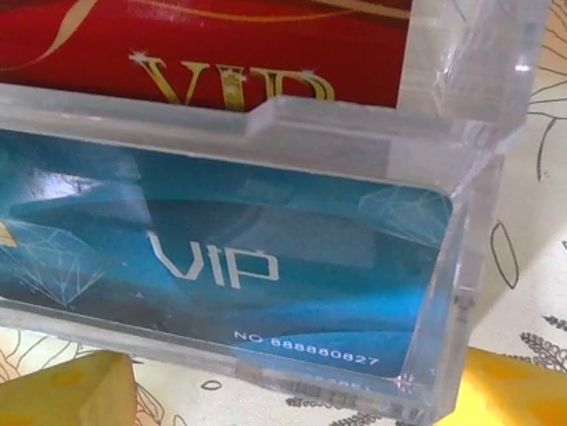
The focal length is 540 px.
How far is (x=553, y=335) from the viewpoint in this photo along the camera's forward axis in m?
0.107

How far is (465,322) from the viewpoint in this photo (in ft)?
0.351

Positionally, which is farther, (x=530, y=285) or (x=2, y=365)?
(x=2, y=365)

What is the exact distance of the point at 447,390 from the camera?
0.088 m

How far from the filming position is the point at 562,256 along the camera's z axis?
0.344 feet

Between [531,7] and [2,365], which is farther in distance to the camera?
[2,365]

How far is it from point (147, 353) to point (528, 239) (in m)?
0.083

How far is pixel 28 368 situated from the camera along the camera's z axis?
128mm

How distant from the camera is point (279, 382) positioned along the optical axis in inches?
4.60

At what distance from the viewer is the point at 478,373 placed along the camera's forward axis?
80 mm

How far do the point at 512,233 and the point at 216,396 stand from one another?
0.230 feet

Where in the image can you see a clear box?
(494,58)

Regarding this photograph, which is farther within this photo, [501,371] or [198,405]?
[198,405]

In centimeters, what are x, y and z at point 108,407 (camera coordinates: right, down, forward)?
(-2.6, 2.9, 8.3)

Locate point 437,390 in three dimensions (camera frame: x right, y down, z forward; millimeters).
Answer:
(26, 29, 93)

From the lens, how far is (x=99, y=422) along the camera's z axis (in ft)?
0.259

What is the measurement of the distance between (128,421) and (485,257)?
0.237 ft
